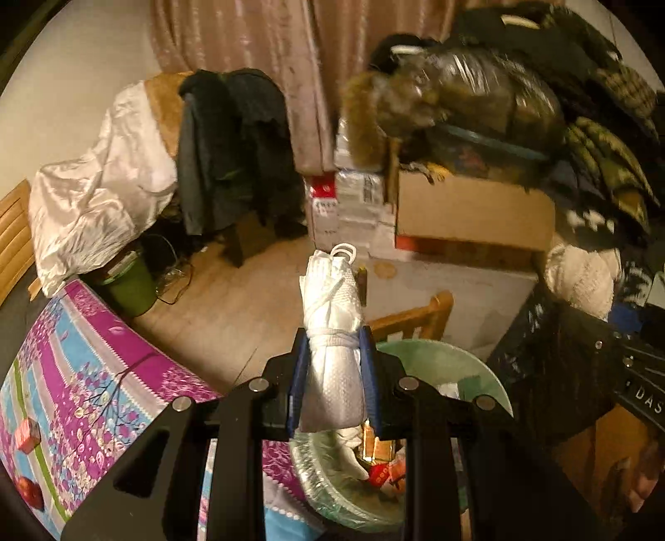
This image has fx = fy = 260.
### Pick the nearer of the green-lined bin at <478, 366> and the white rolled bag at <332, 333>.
white rolled bag

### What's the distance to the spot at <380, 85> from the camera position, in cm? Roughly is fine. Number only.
66

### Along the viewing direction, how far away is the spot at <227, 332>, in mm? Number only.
1036

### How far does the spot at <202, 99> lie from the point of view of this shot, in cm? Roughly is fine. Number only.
71

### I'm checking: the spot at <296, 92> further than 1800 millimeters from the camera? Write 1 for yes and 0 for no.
0

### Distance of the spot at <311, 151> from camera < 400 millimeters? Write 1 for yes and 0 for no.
0

